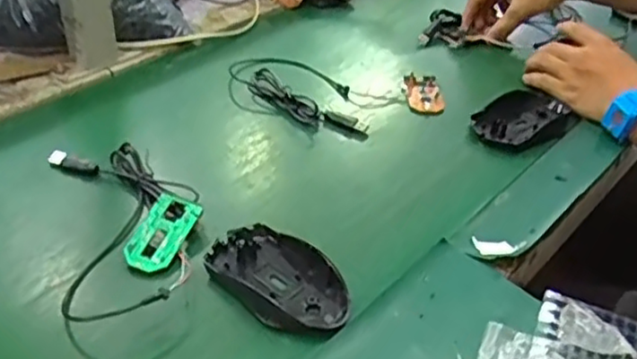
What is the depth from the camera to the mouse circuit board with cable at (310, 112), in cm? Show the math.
Edges: (229, 84), (445, 109)
Physical size across the view ~ 22.6 cm
Size in the image = sqrt((445 - 229)**2 + (109 - 84)**2) = 217 px
Focal length ~ 680 px
Depth = focal length * physical size / size in the image = 680 * 22.6 / 217 = 70.8 cm
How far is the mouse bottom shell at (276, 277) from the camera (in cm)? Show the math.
Edges: (229, 231), (338, 328)
Physical size across the view ~ 10.4 cm
Size in the image = sqrt((338 - 229)**2 + (328 - 231)**2) = 146 px
Depth = focal length * physical size / size in the image = 680 * 10.4 / 146 = 48.4 cm
